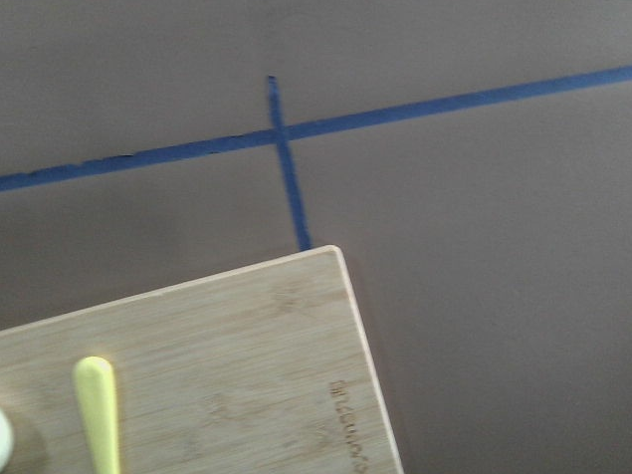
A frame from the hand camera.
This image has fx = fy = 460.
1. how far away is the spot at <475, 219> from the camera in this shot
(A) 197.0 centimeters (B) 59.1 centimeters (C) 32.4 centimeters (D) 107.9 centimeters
C
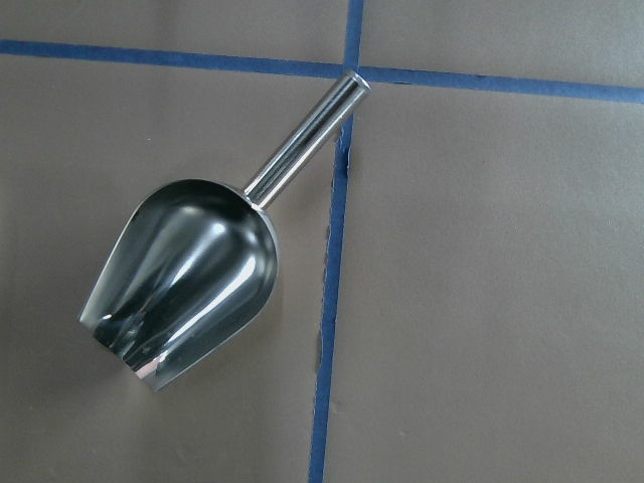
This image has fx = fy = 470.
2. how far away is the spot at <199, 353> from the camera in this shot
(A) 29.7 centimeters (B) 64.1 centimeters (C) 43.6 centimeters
A
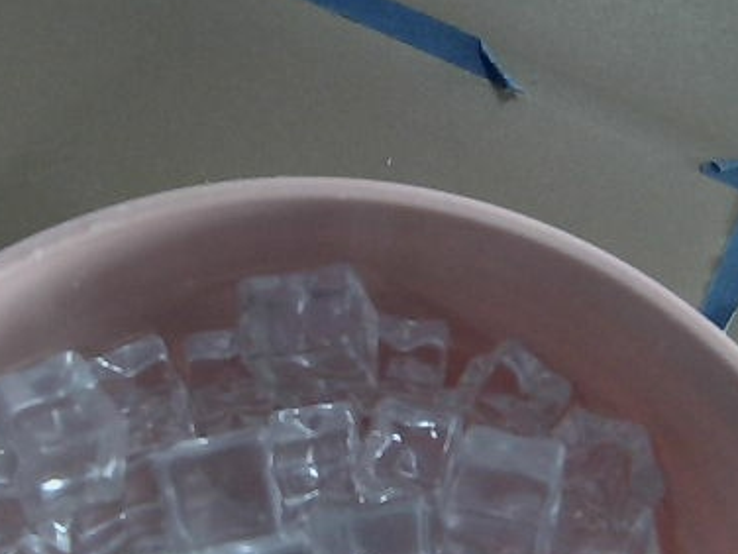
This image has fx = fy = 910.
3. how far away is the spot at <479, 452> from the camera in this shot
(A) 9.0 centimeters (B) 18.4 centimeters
B
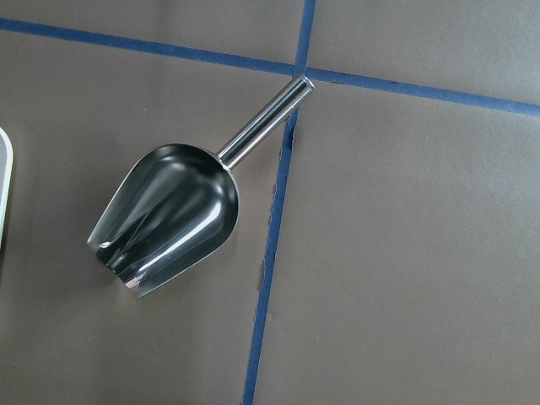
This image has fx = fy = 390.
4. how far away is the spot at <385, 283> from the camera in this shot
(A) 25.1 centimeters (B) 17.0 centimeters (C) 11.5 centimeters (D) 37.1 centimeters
D
